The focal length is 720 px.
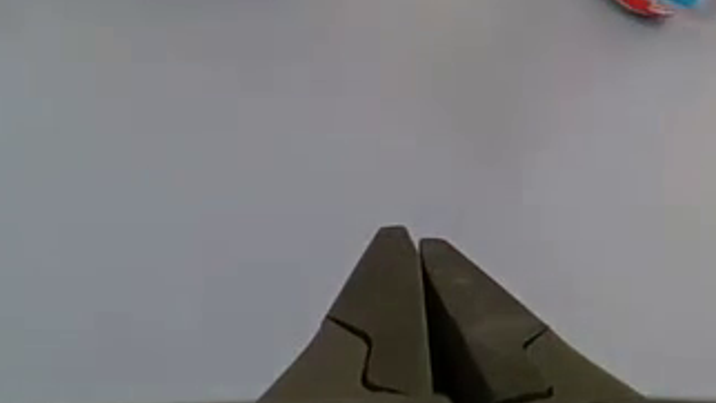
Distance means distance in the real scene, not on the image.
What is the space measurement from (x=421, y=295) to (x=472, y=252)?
226 millimetres

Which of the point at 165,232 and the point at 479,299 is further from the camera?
the point at 165,232

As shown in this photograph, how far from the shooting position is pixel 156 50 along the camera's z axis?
312 millimetres

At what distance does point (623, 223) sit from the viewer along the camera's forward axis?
35.0cm

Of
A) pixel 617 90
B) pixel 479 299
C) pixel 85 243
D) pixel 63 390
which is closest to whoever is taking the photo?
pixel 479 299

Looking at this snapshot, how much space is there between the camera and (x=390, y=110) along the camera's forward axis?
13.40 inches

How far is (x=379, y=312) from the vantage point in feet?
0.258

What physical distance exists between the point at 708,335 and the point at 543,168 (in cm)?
10.4

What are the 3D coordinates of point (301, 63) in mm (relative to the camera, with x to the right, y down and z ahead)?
(-27, -66, 339)

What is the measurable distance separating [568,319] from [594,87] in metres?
0.163

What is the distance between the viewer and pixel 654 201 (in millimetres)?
370

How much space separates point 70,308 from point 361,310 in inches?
7.19

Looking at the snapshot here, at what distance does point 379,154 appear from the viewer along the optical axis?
0.321 m

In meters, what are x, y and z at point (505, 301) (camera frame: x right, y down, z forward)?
(0.017, 0.011, 0.083)

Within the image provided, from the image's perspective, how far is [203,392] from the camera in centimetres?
23.4

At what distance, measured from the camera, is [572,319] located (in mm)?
304

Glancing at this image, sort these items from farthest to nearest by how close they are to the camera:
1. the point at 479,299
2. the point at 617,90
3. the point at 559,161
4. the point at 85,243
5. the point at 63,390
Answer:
the point at 617,90, the point at 559,161, the point at 85,243, the point at 63,390, the point at 479,299

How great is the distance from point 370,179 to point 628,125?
0.566 feet

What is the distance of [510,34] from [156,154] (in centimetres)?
22.7

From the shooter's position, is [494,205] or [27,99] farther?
[494,205]

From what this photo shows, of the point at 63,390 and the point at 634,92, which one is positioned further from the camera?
the point at 634,92

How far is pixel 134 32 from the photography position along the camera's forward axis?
314 mm

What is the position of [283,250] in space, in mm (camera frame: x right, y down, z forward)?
(-28, 18, 275)
